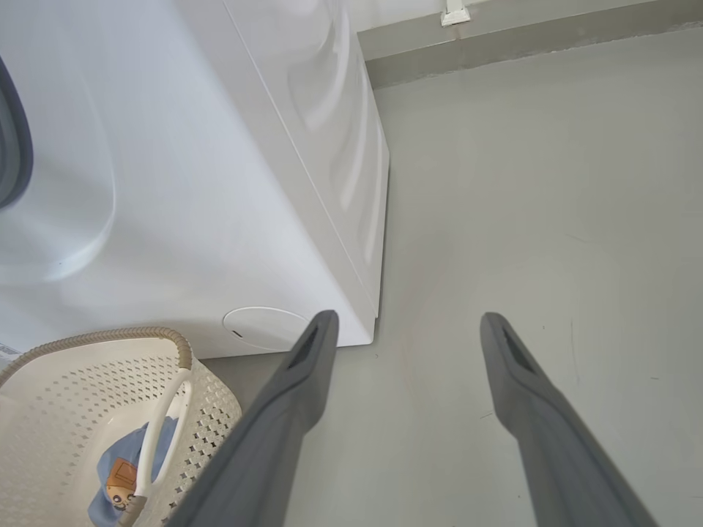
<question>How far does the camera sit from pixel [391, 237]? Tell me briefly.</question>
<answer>I'd estimate 55.3 cm.</answer>
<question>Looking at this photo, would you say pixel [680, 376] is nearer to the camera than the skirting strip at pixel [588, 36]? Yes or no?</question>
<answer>Yes</answer>
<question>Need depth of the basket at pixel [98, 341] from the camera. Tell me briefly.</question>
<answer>Looks like 44.2 cm.</answer>
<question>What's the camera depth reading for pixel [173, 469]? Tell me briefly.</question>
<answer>About 32.0 cm from the camera.</answer>
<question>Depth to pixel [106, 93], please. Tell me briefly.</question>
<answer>About 21.6 cm from the camera.</answer>
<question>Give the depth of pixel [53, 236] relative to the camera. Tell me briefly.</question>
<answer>35.4 cm or so.</answer>
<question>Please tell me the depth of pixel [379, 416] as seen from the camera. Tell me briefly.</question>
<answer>I'd say 39.5 cm.</answer>
